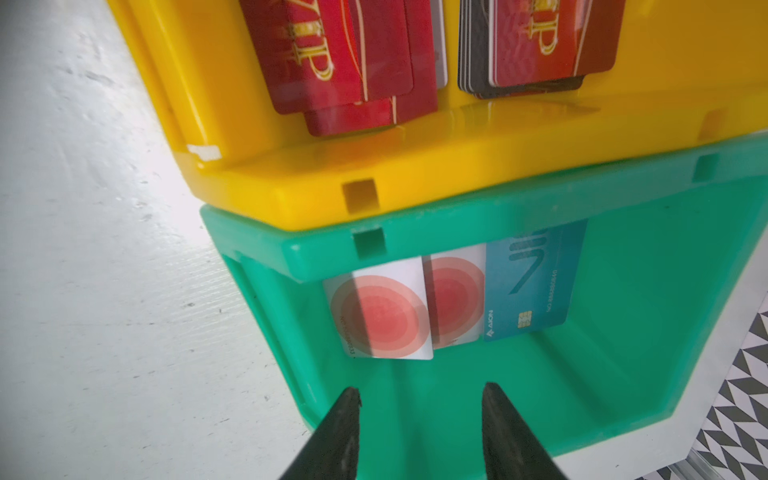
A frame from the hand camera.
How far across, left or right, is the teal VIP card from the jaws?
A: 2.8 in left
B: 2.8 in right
B
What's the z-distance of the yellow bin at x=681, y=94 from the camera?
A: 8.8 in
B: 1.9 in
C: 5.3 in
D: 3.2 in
D
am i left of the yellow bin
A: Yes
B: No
A
